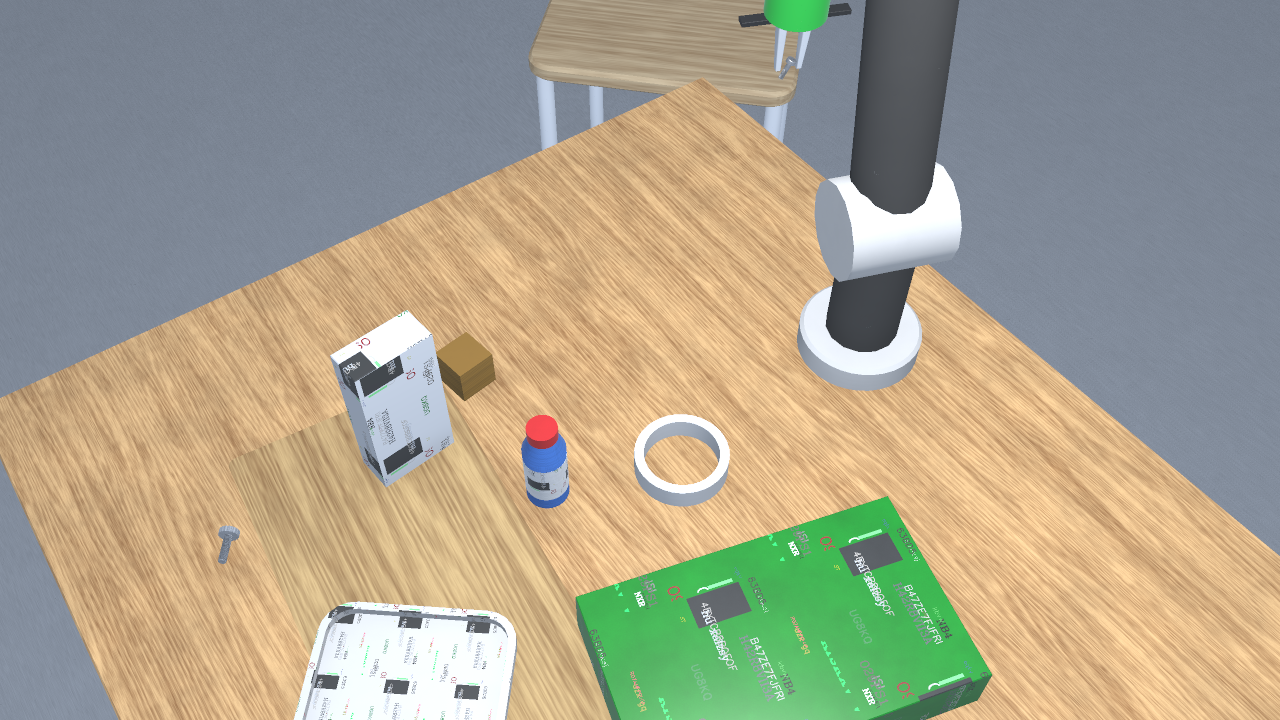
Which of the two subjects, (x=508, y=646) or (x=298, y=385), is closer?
(x=508, y=646)

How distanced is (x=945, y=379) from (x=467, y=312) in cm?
52.9

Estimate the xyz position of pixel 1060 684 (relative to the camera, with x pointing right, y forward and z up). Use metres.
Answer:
(0.373, 1.030, -0.288)

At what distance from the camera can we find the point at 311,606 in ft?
3.51

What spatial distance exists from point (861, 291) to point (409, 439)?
1.538 ft

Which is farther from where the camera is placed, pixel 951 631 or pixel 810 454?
pixel 810 454

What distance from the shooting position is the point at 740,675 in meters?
0.97

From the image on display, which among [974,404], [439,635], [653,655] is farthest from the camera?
[974,404]

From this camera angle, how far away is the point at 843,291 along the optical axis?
3.859ft

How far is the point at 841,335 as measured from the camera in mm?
1219

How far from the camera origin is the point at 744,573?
40.69 inches

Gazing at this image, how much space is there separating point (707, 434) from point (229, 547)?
47.5 cm

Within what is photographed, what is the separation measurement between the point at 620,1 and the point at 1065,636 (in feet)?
4.39

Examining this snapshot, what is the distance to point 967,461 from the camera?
117.9 centimetres

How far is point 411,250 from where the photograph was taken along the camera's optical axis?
1.36m

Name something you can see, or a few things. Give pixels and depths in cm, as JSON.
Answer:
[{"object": "box", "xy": [787, 630], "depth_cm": 99.9}]

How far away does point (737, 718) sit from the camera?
950mm

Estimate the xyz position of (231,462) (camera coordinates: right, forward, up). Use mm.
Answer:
(-411, 1170, -103)
